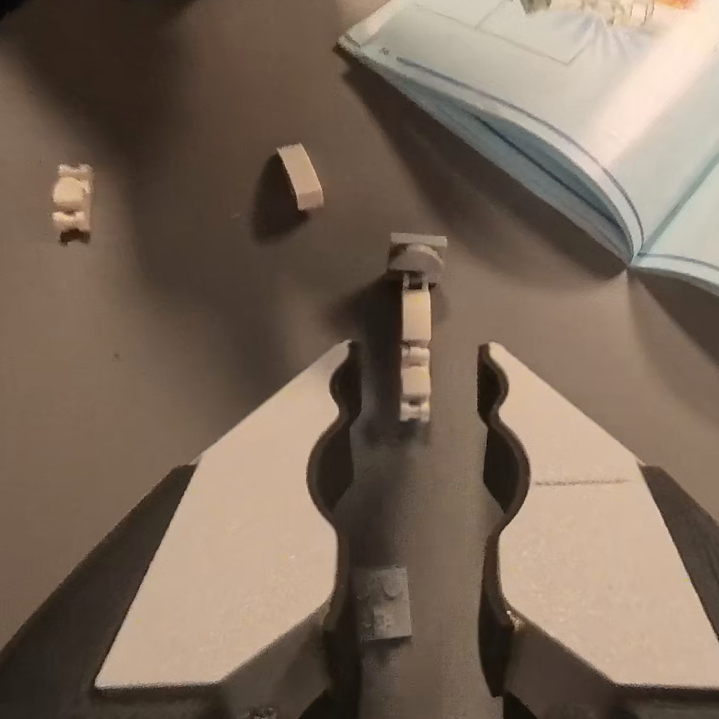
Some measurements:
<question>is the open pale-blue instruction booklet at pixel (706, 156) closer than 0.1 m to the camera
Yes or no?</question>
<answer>no</answer>
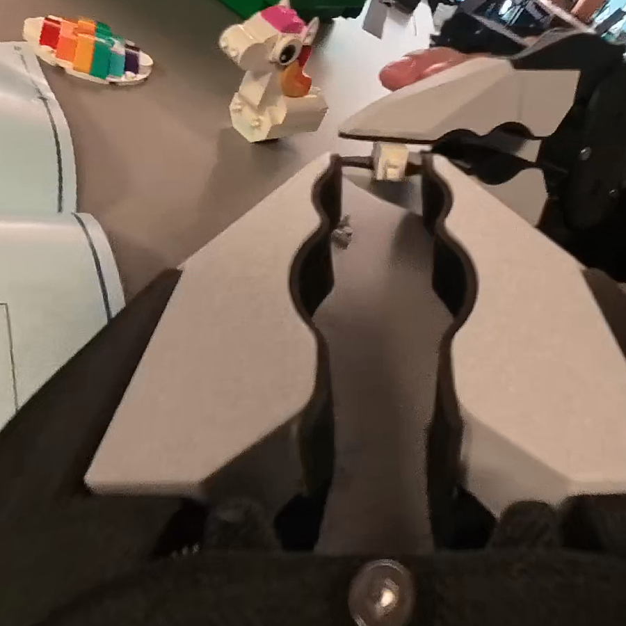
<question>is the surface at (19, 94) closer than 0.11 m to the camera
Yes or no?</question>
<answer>no</answer>
